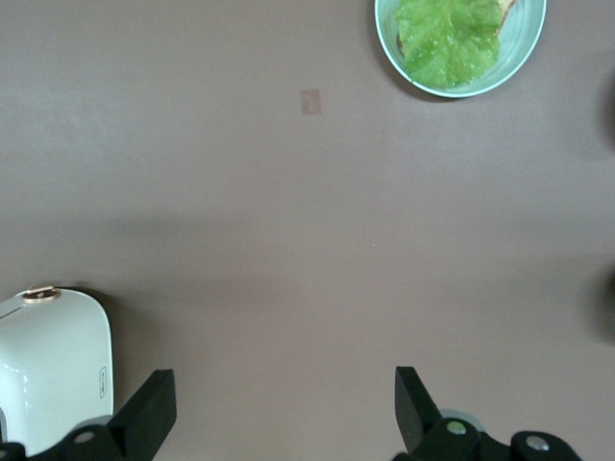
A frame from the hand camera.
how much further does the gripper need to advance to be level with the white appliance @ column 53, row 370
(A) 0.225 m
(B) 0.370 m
A
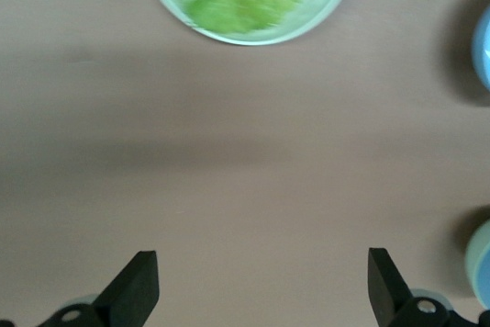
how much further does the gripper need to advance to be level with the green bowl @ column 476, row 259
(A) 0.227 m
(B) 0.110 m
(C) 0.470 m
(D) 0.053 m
A
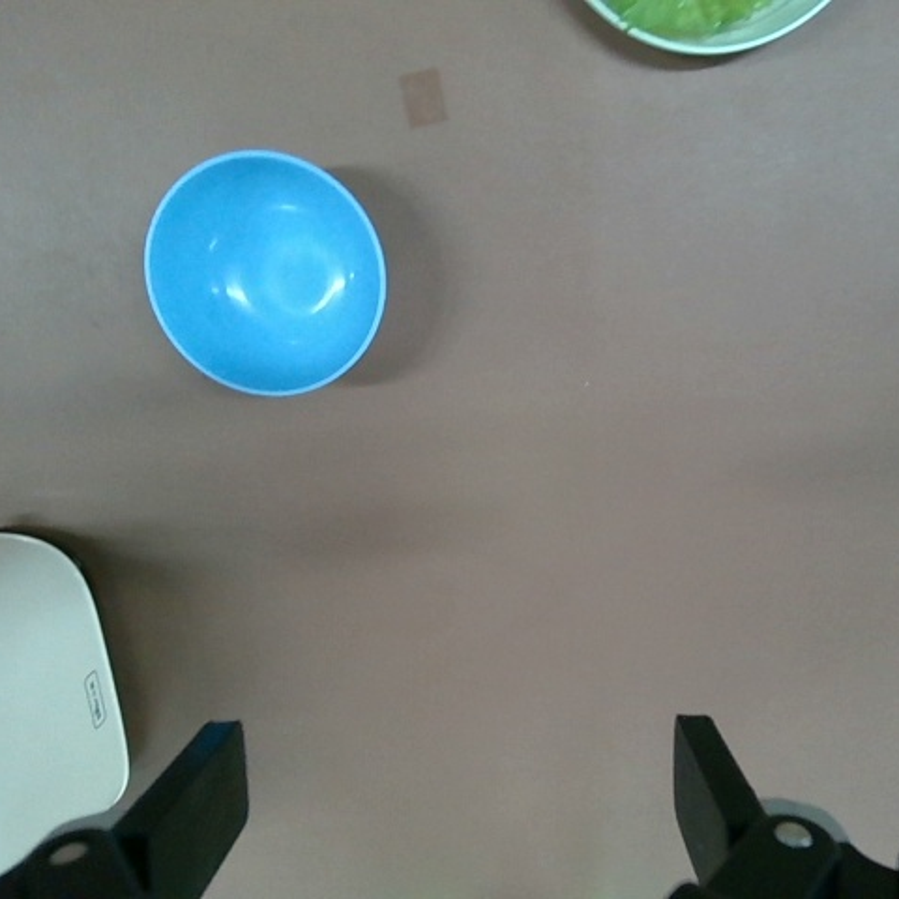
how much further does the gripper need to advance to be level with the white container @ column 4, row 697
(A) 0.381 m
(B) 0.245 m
B
